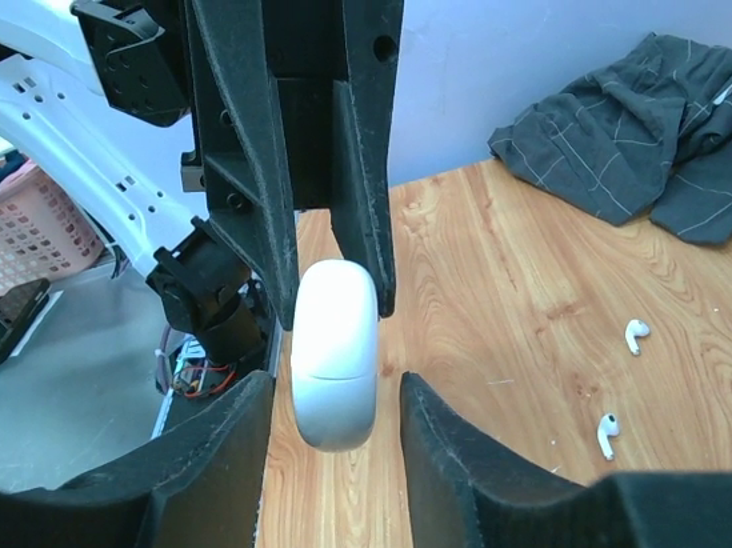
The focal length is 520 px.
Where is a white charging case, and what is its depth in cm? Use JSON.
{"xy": [336, 340], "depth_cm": 11.5}
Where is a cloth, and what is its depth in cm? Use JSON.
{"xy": [635, 136], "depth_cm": 55.2}
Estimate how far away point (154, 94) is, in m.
0.27
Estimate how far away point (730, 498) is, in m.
0.03
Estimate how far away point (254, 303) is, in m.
0.60
